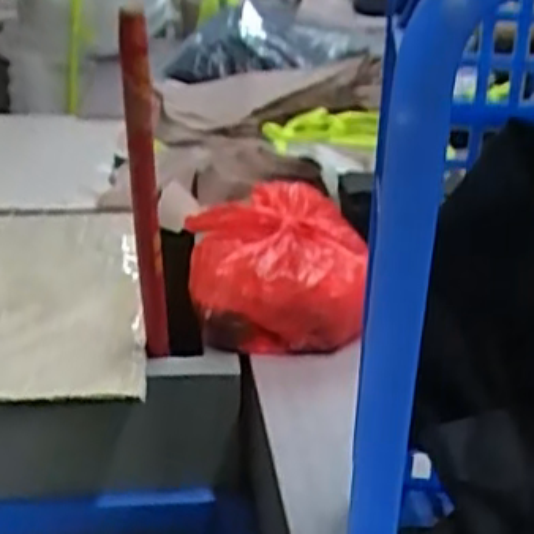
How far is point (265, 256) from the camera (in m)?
0.882
